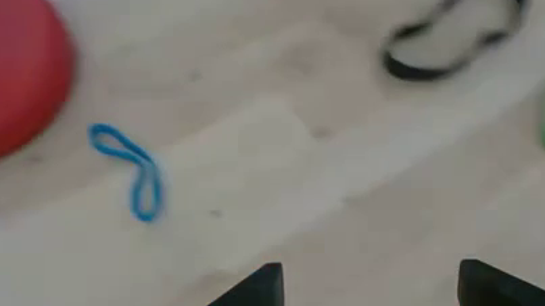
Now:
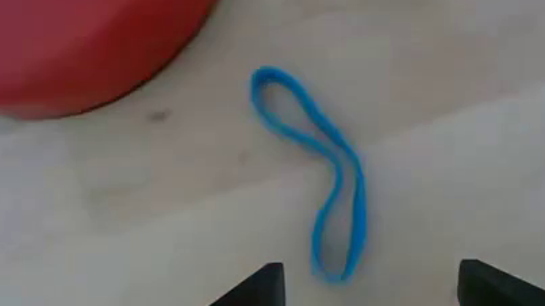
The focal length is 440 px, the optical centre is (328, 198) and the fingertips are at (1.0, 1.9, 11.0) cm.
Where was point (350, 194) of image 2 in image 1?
[151, 178]
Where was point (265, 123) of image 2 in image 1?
[99, 151]
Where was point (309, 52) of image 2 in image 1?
[120, 115]
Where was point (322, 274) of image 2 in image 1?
[140, 218]
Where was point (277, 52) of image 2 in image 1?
[103, 117]
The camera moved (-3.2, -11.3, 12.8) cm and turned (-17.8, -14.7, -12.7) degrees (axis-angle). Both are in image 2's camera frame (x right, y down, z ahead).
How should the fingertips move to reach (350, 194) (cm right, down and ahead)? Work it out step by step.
Match in image 1: (151, 178)
Lens distortion: small
With the camera's turn undone = (151, 178) rotated by (17.8, 14.7, 12.7) degrees = (288, 13)
Parallax in y = 13 - 194 = -181 px
Pixels from centre = 13 - 198 = -185 px
Depth = (focal length * move down - pixels from centre * move ahead) / parallax = (440 * (-11.3) - (-185) * 12.8) / (-181) = (-4972 - (-2368)) / (-181) = -2604 / (-181) = 14.4 cm
Right of the camera = (x - centre x) * depth / focal length = (350 - 328) * 14.4 / 440 = 0.7 cm
Down from the camera = (y - centre y) * depth / focal length = (194 - 198) * 14.4 / 440 = -0.1 cm
Offset = (right, down, depth) - fingertips = (0.7, -0.1, 14.4) - (1.0, 1.9, 11.0) = (-0.3, -2.0, 3.4) cm
Would the fingertips close on that exact spot? no
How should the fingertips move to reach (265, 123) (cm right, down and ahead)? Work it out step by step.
Match in image 1: (99, 151)
Lens distortion: small
With the camera's turn undone = (99, 151) rotated by (17.8, 14.7, 12.7) degrees = (244, -24)
Parallax in y = -24 - 123 = -147 px
Pixels from centre = -24 - 198 = -222 px
Depth = (focal length * move down - pixels from centre * move ahead) / parallax = (440 * (-11.3) - (-222) * 12.8) / (-147) = (-4972 - (-2841.6)) / (-147) = -2130.4 / (-147) = 14.5 cm
Right of the camera = (x - centre x) * depth / focal length = (265 - 328) * 14.5 / 440 = -2.1 cm
Down from the camera = (y - centre y) * depth / focal length = (123 - 198) * 14.5 / 440 = -2.5 cm
Offset = (right, down, depth) - fingertips = (-2.1, -2.5, 14.5) - (1.0, 1.9, 11.0) = (-3.1, -4.4, 3.5) cm
Would the fingertips close on that exact spot? no
